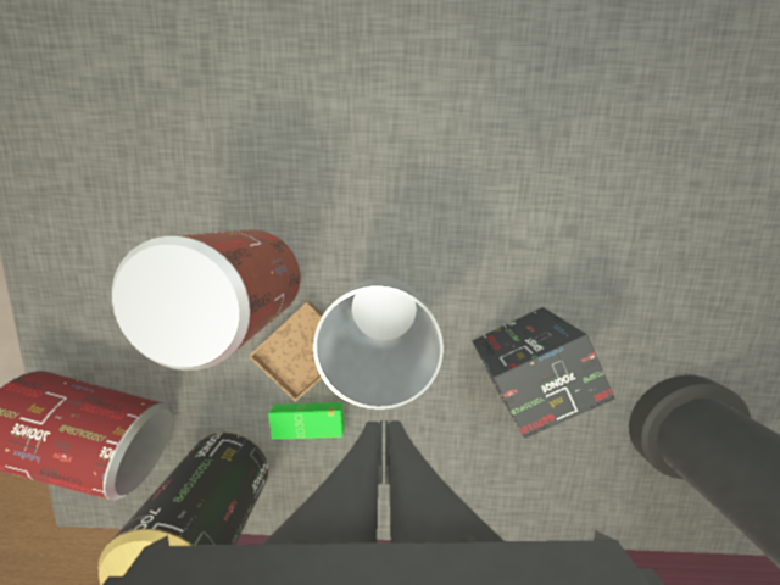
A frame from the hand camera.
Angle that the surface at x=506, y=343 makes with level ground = 90°
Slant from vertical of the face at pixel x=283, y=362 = 90°
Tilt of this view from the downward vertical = 12°
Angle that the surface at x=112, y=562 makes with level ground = 0°
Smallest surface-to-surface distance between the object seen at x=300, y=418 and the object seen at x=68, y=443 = 9 cm
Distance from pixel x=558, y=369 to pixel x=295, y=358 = 21 cm
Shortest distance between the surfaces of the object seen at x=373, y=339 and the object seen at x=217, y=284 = 3 cm
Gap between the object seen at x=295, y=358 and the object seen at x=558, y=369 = 10 cm
